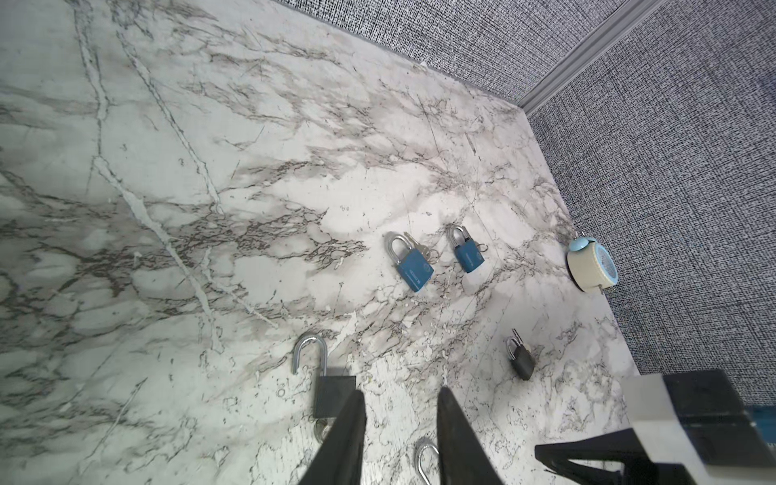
Which way could the small grey padlock at 335,388 slide in the image and risk hitting the small black padlock at 521,359, right or left? right
If detections are sorted by top-left-origin y in descending order, which comes first, the blue padlock at 413,266 or the small grey padlock at 335,388? the small grey padlock
If a line-scan sensor read this frame column by column starting from the left edge, which would it capture first, the small grey padlock at 335,388 or the small black padlock at 521,359? the small grey padlock
Suppose the small grey padlock at 335,388 and the small black padlock at 521,359 were aligned directly in front of the lens, one behind the other. Which would be hidden, the small grey padlock at 335,388 or the small black padlock at 521,359? the small black padlock
